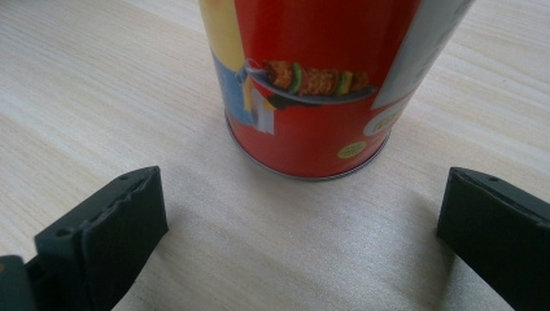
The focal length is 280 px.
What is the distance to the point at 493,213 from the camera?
6.4 cm

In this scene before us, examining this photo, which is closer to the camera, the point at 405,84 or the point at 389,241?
the point at 405,84

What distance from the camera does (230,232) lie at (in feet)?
0.317

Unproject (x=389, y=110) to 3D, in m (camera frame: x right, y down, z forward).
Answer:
(0.031, -0.012, 0.076)

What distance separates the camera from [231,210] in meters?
0.100

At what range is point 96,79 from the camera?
0.128m

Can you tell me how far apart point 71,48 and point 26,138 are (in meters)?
0.051

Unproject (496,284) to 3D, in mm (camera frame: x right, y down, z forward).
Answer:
(52, 30, 66)

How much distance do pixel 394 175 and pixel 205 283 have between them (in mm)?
77

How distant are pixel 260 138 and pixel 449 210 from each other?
59mm

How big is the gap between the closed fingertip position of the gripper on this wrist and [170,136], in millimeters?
53

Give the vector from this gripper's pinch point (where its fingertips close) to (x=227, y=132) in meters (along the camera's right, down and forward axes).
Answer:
(-0.028, -0.016, 0.002)

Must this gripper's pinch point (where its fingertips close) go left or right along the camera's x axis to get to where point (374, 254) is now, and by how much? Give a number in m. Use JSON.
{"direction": "right", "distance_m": 0.024}

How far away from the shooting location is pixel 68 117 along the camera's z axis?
118 millimetres

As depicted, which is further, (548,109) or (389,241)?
(548,109)

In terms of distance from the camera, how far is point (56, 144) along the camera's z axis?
11.2 centimetres

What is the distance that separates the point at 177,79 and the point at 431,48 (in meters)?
0.104

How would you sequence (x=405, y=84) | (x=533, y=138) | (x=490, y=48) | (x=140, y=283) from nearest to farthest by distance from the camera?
1. (x=405, y=84)
2. (x=140, y=283)
3. (x=533, y=138)
4. (x=490, y=48)

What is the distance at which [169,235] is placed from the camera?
0.096 meters

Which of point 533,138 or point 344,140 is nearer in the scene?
point 344,140

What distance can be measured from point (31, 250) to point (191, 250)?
5.2 centimetres

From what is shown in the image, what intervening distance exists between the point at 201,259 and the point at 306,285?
3.5cm

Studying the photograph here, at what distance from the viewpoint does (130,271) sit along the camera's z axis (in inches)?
2.59

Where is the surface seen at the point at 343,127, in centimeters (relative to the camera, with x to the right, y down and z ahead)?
(1.8, -0.7, 7.6)

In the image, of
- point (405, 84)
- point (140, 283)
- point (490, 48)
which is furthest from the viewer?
point (490, 48)

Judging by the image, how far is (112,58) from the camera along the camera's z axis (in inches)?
5.25

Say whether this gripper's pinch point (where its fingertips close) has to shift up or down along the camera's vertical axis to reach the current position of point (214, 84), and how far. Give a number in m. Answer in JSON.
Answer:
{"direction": "up", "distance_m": 0.038}
